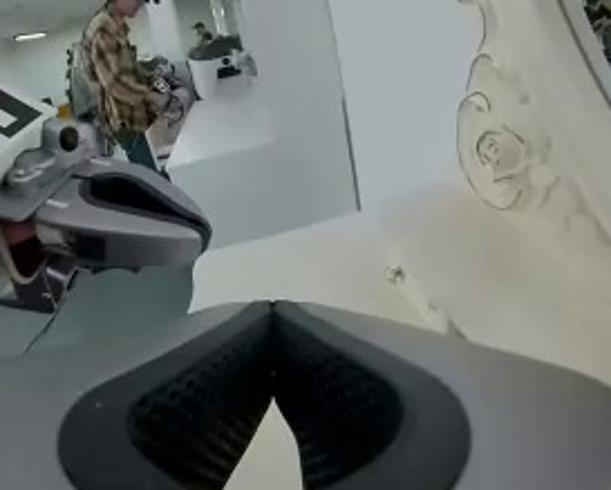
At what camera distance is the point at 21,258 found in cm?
18.9

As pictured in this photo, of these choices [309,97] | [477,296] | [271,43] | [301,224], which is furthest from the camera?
[301,224]

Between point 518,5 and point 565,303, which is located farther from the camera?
point 565,303

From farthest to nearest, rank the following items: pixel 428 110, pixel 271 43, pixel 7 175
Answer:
1. pixel 271 43
2. pixel 428 110
3. pixel 7 175

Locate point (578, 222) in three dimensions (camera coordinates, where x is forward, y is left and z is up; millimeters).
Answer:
(273, -248, 3)

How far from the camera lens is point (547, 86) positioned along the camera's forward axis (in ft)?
0.766

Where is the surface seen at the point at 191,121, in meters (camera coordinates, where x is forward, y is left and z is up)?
(1.445, 0.537, 0.552)

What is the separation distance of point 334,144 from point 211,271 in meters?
0.683

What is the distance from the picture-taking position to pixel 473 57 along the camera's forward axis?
0.308 meters

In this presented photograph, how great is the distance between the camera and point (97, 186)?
21.3 cm

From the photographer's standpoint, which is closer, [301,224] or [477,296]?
[477,296]

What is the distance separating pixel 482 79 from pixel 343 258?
326 millimetres

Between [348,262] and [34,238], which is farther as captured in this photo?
[348,262]

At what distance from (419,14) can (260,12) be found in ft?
2.018

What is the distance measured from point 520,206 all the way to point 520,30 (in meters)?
0.188

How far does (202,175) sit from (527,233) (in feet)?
3.138

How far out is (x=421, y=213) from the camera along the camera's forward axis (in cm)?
44.4

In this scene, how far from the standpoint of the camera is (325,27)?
2.788 feet

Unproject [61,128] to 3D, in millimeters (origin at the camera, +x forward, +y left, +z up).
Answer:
(187, 166, 68)

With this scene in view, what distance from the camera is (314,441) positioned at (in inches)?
4.14

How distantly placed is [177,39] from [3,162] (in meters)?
3.000

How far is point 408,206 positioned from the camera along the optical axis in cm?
45.9

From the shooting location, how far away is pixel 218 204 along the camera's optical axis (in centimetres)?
115.6
